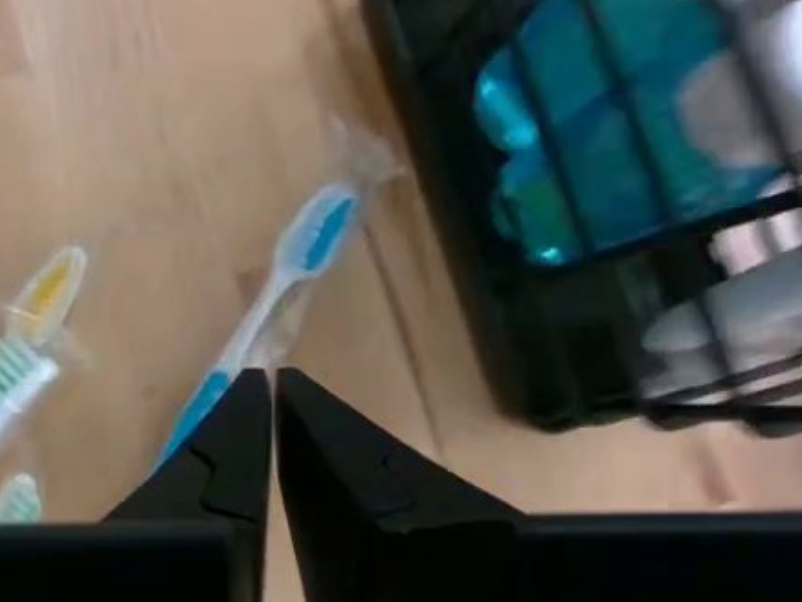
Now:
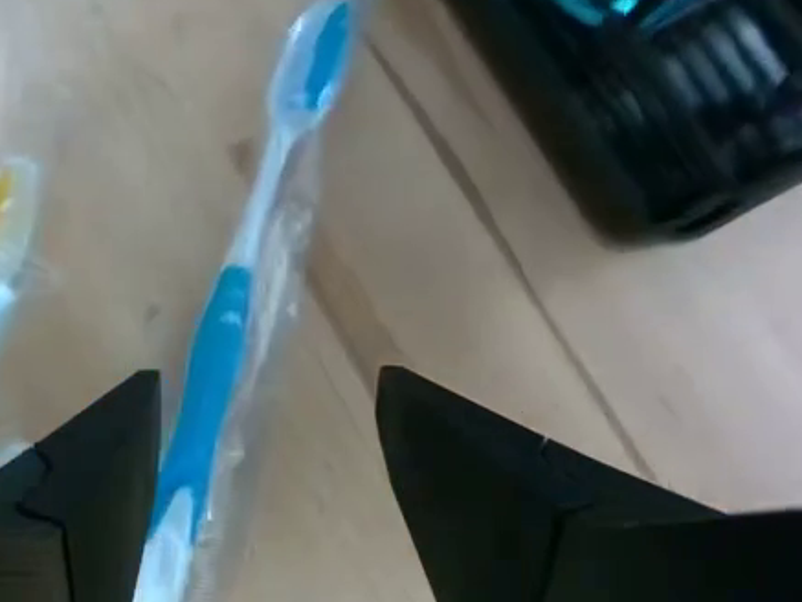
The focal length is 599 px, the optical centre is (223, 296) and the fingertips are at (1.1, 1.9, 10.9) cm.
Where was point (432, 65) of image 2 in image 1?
[407, 250]
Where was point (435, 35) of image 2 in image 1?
[413, 224]
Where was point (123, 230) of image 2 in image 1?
[142, 323]
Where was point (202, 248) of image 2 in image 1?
[198, 351]
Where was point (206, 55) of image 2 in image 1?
[236, 197]
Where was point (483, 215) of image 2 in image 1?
[416, 373]
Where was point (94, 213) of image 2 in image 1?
[123, 306]
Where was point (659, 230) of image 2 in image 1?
[534, 420]
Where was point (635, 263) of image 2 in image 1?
[515, 438]
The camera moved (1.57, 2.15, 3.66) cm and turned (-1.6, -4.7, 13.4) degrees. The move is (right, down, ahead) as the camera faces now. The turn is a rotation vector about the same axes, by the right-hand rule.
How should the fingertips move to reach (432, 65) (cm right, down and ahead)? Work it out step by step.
Same point in image 1: (407, 250)
Lens distortion: small
With the camera's turn undone = (407, 250) rotated by (1.6, 4.7, -13.4) degrees = (444, 183)
Parallax in y = 183 − 65 = 118 px
Pixels from centre = 183 − 296 = -113 px
Depth = (focal length × move down − pixels from centre × move ahead) ÷ parallax = (599 × 2.15 − (-113) × 3.66) ÷ 118 = (1287.85 − (-413.58)) ÷ 118 = 1701.43 ÷ 118 = 14.4 cm
Right of the camera = (x − centre x) × depth ÷ focal length = (432 − 223) × 14.4 ÷ 599 = 5.0 cm
Down from the camera = (y − centre y) × depth ÷ focal length = (65 − 296) × 14.4 ÷ 599 = -5.6 cm
From the fingertips = (right, down, depth) − fingertips = (5.0, -5.6, 14.4) − (1.1, 1.9, 10.9) = (3.9, -7.5, 3.5) cm
Would the fingertips close on that exact spot? no
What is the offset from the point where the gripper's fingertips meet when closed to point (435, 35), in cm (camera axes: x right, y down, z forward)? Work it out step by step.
Same point in image 1: (413, 224)
Lens distortion: small
With the camera's turn undone = (413, 224) rotated by (1.6, 4.7, -13.4) degrees = (444, 155)
Parallax in y = 155 − 35 = 120 px
Pixels from centre = 155 − 296 = -141 px
Depth = (focal length × move down − pixels from centre × move ahead) ÷ parallax = (599 × 2.15 − (-141) × 3.66) ÷ 120 = (1287.85 − (-516.06)) ÷ 120 = 1803.91 ÷ 120 = 15.0 cm
Right of the camera = (x − centre x) × depth ÷ focal length = (435 − 223) × 15.0 ÷ 599 = 5.3 cm
Down from the camera = (y − centre y) × depth ÷ focal length = (35 − 296) × 15.0 ÷ 599 = -6.5 cm
From the fingertips = (right, down, depth) − fingertips = (5.3, -6.5, 15.0) − (1.1, 1.9, 10.9) = (4.2, -8.4, 4.1) cm
Would the fingertips close on that exact spot? no
